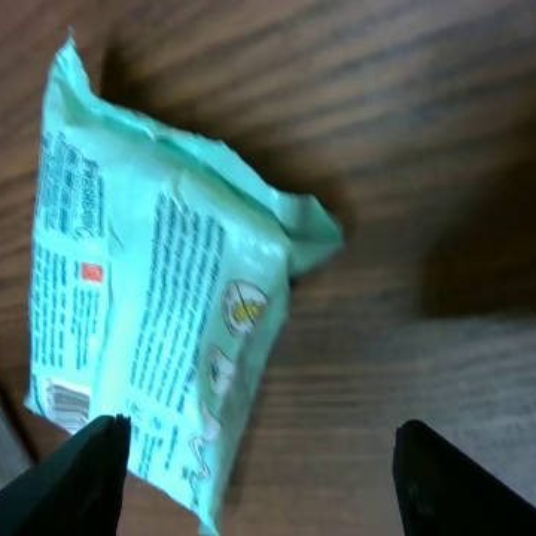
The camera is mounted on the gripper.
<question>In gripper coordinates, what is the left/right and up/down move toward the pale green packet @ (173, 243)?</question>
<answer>Left 1.9 cm, then up 3.2 cm.</answer>
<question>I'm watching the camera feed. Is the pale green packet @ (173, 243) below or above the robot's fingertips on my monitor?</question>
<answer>Above.</answer>
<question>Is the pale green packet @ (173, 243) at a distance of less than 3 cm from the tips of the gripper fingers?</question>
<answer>No.</answer>
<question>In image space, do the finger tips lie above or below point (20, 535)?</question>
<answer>Above.</answer>
